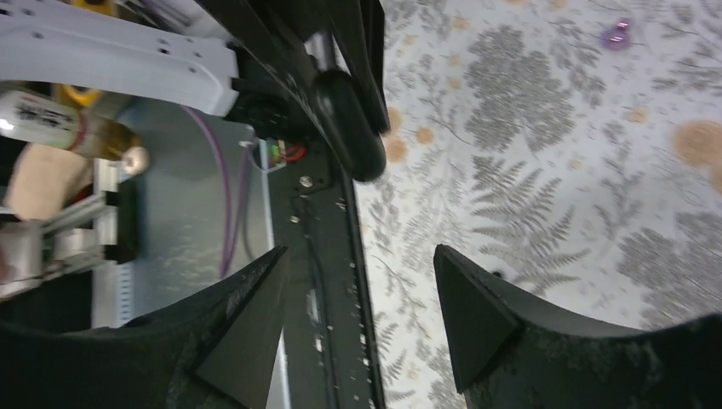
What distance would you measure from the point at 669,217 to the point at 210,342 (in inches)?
15.03

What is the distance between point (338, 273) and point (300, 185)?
13.1cm

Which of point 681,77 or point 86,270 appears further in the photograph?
point 86,270

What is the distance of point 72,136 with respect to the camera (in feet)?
2.016

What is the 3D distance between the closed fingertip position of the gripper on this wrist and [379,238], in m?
0.294

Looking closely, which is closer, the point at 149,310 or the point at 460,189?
the point at 460,189

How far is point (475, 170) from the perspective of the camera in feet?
1.310

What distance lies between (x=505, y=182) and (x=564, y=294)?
4.78 inches

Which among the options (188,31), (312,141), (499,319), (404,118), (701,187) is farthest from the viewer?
(188,31)

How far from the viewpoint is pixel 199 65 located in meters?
0.356

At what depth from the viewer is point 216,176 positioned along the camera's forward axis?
0.591 metres

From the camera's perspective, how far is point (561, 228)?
35.3cm

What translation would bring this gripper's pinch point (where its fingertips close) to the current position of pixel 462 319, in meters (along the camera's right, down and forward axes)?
(0.030, 0.014, -0.042)

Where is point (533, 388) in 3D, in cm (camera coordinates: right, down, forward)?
(2.9, 3.1, 6.3)

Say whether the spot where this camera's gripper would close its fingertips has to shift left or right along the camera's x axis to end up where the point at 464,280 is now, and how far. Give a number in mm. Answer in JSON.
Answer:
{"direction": "right", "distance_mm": 29}

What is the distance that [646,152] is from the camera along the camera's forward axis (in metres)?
0.329

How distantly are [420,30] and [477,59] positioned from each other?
0.088 metres

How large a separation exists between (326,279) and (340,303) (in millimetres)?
36

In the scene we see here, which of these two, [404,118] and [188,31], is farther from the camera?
[188,31]

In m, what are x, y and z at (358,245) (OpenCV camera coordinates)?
(-0.007, 0.046, 0.455)

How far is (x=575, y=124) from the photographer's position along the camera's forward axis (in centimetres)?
35.9

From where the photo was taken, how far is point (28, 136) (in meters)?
0.574

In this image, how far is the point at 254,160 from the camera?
557 mm

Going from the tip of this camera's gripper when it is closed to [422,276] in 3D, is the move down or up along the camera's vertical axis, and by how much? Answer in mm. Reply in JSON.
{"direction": "down", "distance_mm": 57}

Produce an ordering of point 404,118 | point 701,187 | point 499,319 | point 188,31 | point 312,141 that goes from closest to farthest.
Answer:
point 499,319 < point 701,187 < point 404,118 < point 312,141 < point 188,31

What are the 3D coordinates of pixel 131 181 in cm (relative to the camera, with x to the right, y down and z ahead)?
(-44.7, -5.1, 70.1)

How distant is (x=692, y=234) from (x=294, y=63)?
347 millimetres
